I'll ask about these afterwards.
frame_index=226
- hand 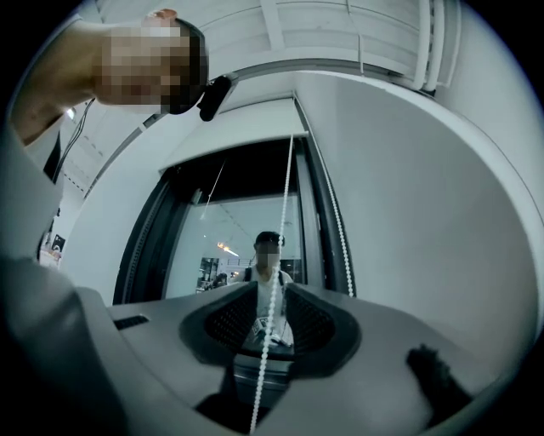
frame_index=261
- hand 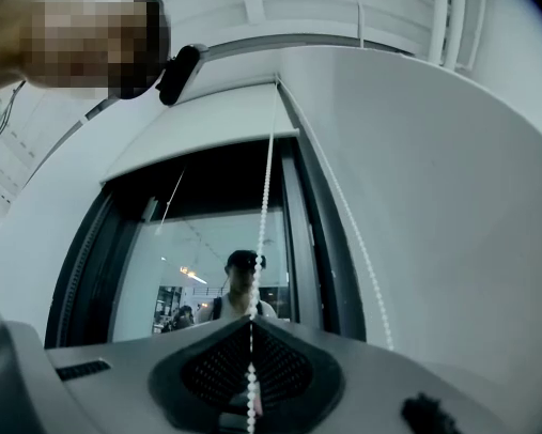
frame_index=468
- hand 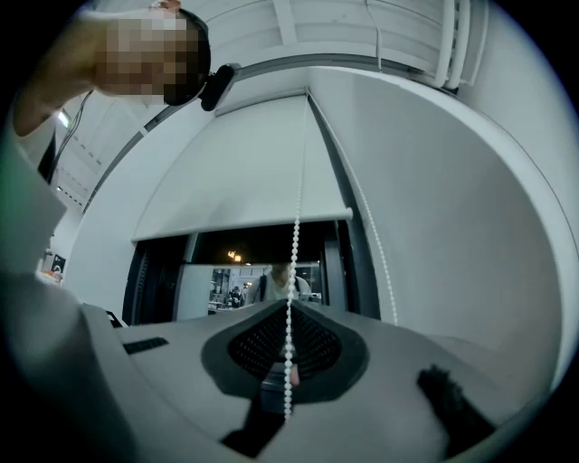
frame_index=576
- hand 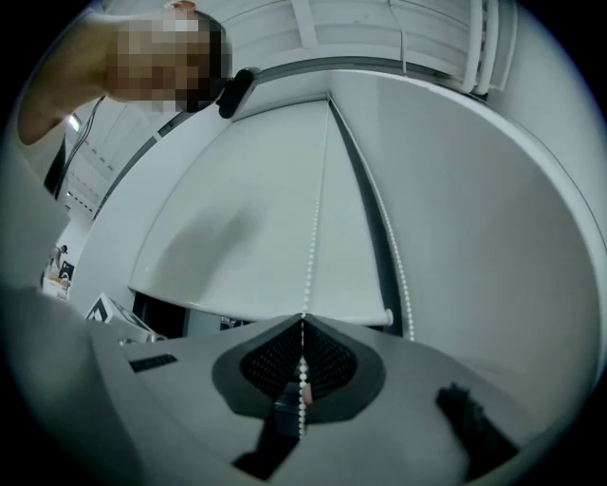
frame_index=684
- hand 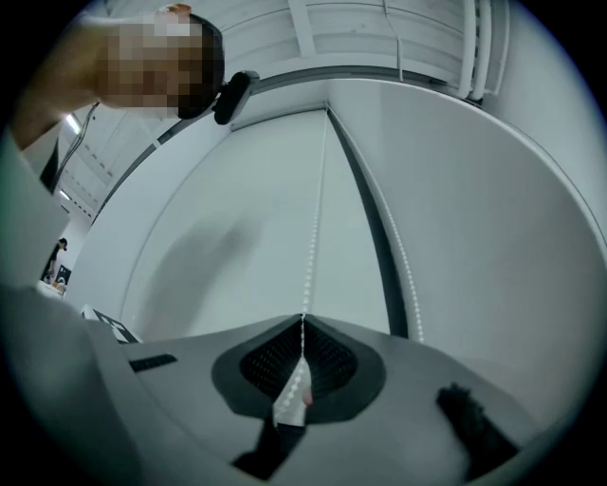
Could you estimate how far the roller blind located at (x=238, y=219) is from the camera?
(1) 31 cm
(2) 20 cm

1

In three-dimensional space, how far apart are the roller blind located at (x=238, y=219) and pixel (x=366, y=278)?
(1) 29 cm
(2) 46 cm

1

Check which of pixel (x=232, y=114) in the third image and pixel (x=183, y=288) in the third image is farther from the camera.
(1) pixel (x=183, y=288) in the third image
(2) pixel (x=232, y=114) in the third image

2

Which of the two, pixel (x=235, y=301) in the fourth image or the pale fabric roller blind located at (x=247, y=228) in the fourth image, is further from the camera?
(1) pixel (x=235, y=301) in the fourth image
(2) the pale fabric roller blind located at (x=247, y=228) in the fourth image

2

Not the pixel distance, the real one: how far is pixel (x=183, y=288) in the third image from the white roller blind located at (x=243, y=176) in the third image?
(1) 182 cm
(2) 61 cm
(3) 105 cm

2

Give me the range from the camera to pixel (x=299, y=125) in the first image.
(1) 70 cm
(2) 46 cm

2

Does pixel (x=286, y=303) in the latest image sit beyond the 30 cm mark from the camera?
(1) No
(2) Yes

1

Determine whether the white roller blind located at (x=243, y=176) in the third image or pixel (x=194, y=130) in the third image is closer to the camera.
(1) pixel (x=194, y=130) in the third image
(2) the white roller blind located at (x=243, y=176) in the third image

2

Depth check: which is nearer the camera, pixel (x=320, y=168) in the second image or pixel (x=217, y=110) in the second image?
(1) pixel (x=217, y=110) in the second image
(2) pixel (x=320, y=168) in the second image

2

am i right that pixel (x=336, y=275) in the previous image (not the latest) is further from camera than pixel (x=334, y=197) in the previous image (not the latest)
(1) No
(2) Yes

1

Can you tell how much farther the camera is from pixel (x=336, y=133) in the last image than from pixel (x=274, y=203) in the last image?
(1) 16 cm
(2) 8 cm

1

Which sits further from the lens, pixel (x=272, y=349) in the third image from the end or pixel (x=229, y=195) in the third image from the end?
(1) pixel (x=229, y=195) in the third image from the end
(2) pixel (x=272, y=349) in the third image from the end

1

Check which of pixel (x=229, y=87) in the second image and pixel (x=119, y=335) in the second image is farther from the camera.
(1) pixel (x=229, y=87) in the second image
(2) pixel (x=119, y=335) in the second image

1

